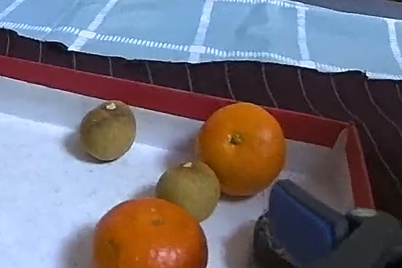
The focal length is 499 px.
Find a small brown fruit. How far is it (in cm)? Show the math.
Position in the image: (188, 190)
Endpoints: (165, 170), (218, 202)
Apparent size = √((218 - 165)² + (202 - 170)²) = 62 px
Actual size ≈ 2.6 cm
Distance = focal length · actual size / apparent size = 499 · 2.6 / 62 = 20.9 cm
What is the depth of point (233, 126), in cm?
22.1
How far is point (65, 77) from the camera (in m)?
0.273
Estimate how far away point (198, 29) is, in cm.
42.7
